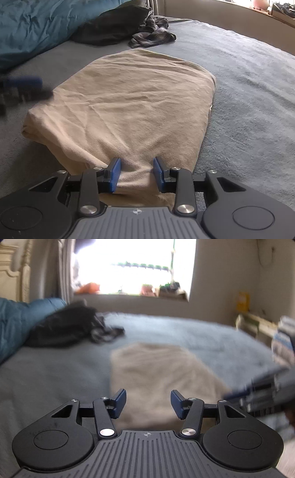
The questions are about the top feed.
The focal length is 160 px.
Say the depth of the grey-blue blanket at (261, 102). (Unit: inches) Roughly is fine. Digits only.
10
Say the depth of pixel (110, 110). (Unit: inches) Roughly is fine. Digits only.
8
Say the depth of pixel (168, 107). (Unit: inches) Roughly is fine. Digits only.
8
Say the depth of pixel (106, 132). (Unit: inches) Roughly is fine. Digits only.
7
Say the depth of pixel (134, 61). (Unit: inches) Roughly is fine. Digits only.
11
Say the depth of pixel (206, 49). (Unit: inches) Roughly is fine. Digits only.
17
